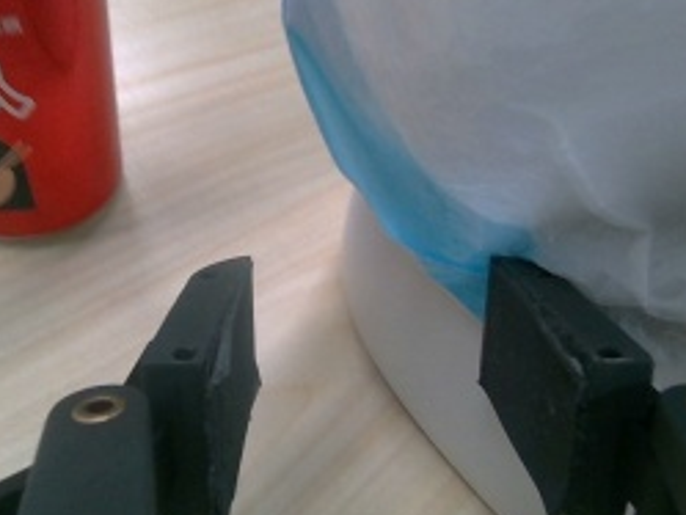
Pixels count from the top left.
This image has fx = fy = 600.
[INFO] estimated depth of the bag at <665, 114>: 7 cm
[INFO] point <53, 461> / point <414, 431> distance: 12 cm
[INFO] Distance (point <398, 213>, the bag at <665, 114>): 5 cm
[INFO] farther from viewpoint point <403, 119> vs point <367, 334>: point <367, 334>
